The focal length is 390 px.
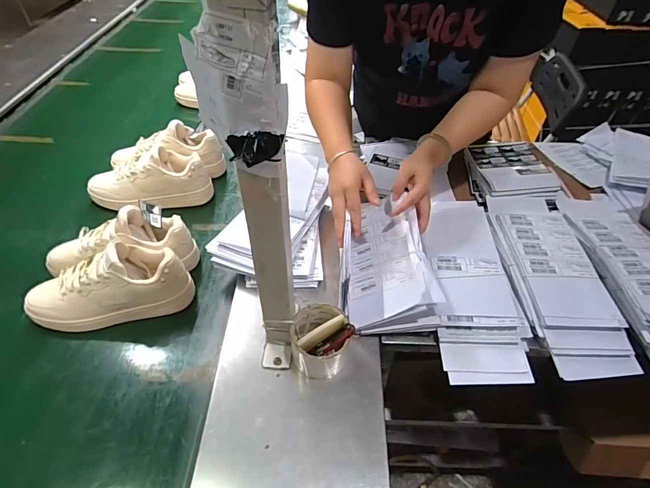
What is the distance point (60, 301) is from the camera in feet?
1.962

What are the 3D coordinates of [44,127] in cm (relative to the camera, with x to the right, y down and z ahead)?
(-75.1, -31.2, 104.0)

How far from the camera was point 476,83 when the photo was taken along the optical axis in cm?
71.5

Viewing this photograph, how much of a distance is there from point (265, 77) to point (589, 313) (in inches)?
22.62

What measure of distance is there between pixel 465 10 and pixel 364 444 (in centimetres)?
66.3

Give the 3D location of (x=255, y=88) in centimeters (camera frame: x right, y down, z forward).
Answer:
(-5.2, -11.7, 29.3)

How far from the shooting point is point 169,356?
598 millimetres

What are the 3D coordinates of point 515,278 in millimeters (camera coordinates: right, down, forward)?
(325, 58, 662)

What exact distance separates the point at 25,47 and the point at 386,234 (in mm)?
1425

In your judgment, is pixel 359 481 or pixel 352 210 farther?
pixel 352 210

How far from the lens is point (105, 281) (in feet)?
1.921

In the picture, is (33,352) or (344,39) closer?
(33,352)

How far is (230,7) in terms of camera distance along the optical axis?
25.7 centimetres

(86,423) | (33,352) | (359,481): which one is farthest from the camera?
(33,352)

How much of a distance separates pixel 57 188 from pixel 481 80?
3.025ft

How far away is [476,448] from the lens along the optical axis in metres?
1.043

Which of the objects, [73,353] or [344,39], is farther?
[344,39]

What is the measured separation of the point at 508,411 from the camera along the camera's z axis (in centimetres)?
83.2

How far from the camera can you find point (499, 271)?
63.6 cm

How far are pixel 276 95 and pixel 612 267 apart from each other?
63.0 centimetres

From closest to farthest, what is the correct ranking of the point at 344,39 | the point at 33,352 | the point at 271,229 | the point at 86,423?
the point at 271,229 < the point at 86,423 < the point at 33,352 < the point at 344,39

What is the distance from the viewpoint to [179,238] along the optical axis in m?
0.664

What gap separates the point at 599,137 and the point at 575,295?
600 millimetres
